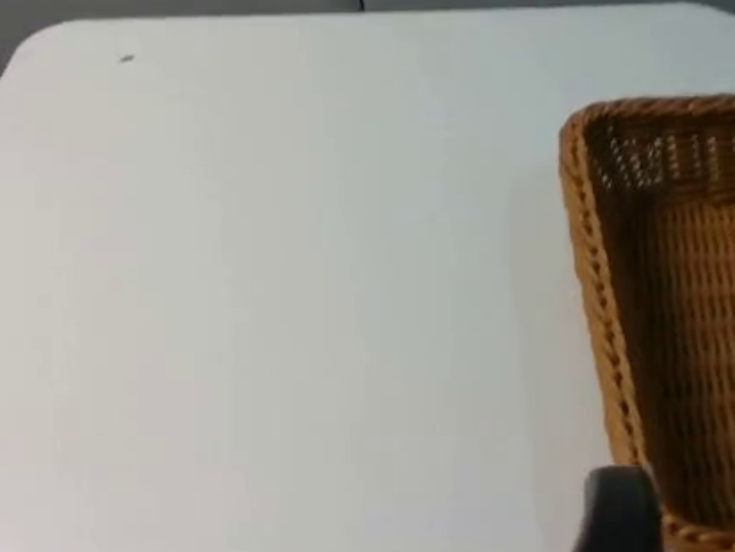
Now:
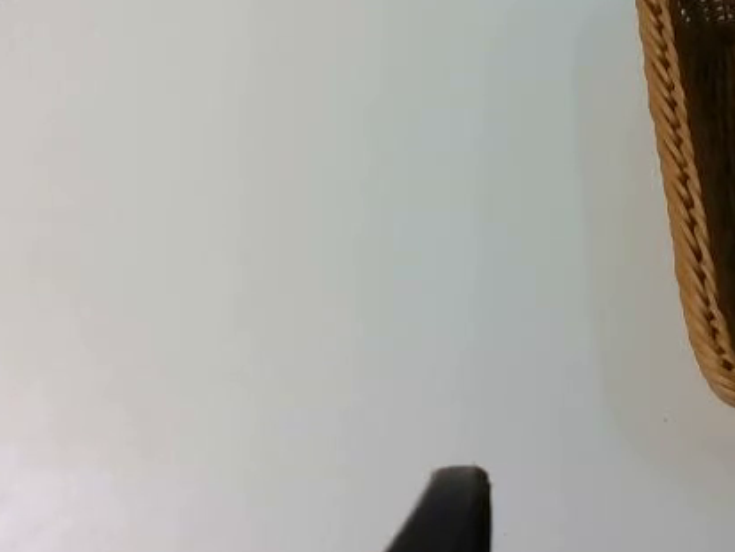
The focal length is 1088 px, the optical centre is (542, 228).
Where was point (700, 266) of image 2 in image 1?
[627, 418]
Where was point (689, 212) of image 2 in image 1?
[615, 368]
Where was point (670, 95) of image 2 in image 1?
[594, 258]
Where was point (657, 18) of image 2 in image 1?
[579, 188]
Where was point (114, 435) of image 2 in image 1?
out of view
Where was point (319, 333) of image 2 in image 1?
[262, 498]
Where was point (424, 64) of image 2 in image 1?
[363, 232]
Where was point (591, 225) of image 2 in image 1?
[526, 381]
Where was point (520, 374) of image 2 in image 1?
[461, 531]
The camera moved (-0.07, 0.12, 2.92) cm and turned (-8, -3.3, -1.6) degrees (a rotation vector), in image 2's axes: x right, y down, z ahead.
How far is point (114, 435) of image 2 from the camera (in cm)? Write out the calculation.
In image 1: out of view, so can't triangulate
Depth by eye ≈ 45.4 cm
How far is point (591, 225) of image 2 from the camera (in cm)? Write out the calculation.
In image 1: (526, 381)
Lens distortion: small
Without the rotation = (526, 381) rotated by (8, 3.3, 1.6) degrees = (587, 228)
Disparity in x = 587 - 591 = -4 px, too small to triangulate
Depth by eye ≈ 52.3 cm
